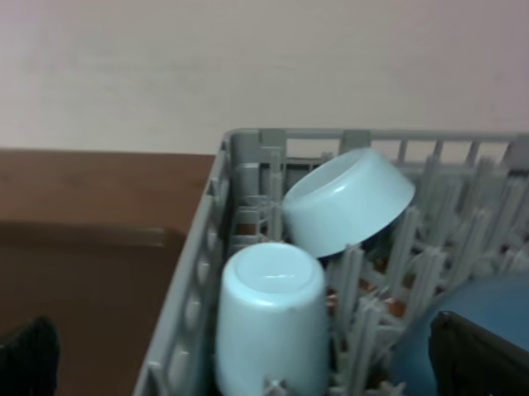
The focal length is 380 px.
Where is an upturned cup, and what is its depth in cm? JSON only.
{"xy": [273, 320], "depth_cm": 19.4}
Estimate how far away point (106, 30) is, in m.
0.555
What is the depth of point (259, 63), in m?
0.547
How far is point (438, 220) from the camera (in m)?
0.375
